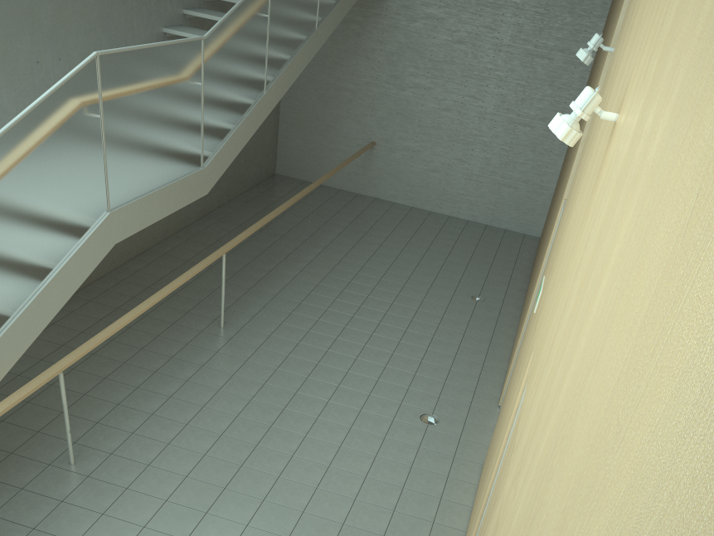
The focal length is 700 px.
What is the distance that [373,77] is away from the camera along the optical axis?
12.4 metres

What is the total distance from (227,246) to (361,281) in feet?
7.96

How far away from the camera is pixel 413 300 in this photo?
9.14m

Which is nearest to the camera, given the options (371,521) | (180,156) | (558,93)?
(371,521)

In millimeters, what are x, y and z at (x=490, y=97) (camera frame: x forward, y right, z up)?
(11985, 2043, 2470)

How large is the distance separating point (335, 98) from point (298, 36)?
3.96 metres

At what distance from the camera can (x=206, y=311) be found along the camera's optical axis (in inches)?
315

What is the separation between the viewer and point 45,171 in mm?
4789

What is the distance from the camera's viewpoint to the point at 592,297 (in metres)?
1.63

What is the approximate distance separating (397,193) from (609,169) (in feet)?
34.6

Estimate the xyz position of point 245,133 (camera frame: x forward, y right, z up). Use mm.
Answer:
(7688, -1101, 1255)

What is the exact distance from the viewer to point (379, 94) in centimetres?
1245

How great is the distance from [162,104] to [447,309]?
4310 millimetres

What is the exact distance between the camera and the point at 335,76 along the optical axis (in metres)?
12.6

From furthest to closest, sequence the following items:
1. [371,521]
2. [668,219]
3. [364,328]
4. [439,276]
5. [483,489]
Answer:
[439,276] > [364,328] > [371,521] > [483,489] > [668,219]

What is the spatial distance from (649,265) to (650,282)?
0.06 metres

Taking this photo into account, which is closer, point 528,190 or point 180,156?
point 180,156

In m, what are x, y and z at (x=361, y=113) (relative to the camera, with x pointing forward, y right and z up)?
(12.62, 0.07, 2.36)

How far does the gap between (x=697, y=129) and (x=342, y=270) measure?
8.71m

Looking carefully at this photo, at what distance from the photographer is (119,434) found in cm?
569

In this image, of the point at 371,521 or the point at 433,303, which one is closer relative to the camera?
the point at 371,521

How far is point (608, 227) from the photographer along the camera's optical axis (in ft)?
5.84

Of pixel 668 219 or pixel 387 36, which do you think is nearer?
pixel 668 219
